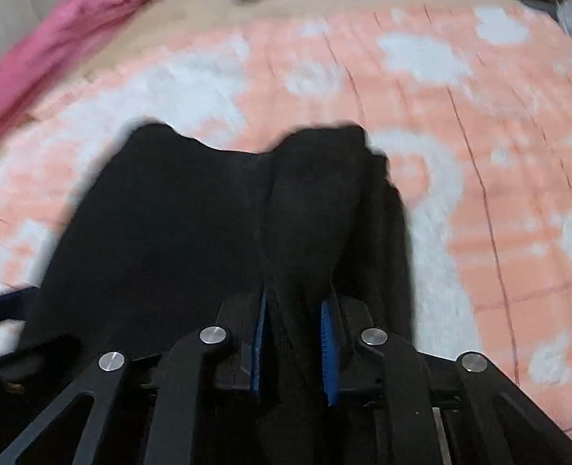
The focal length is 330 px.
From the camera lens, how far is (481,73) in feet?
0.864

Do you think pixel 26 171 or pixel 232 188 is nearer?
pixel 232 188

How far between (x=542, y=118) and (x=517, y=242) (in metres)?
0.144

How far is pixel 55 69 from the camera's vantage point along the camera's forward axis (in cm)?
62.3

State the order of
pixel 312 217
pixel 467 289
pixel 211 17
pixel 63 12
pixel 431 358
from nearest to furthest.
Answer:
pixel 431 358 < pixel 312 217 < pixel 467 289 < pixel 211 17 < pixel 63 12

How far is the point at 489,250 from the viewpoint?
0.530ft

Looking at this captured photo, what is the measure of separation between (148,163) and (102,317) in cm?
10.0

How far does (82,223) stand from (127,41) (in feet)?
2.369

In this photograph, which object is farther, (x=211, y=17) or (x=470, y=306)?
(x=211, y=17)

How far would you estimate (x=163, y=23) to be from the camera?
0.657 m

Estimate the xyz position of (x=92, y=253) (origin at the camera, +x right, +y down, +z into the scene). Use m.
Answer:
(-0.110, 0.015, 0.164)

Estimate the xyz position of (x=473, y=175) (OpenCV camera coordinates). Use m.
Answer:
(0.126, -0.035, 0.194)

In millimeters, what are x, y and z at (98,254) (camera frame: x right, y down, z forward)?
(-104, 15, 163)

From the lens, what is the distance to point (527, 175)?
0.602 ft

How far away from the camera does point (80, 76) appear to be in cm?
57.3

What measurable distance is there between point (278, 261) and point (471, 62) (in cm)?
31.8

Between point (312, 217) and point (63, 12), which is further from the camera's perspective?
point (63, 12)

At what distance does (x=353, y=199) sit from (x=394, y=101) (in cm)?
17.6

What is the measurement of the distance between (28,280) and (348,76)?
36.6 centimetres

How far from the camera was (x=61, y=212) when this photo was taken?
0.898ft

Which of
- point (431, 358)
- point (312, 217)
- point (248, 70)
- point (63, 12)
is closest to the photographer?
point (431, 358)

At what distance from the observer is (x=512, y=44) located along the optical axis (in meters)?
0.289

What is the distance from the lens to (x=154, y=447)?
0.045 meters
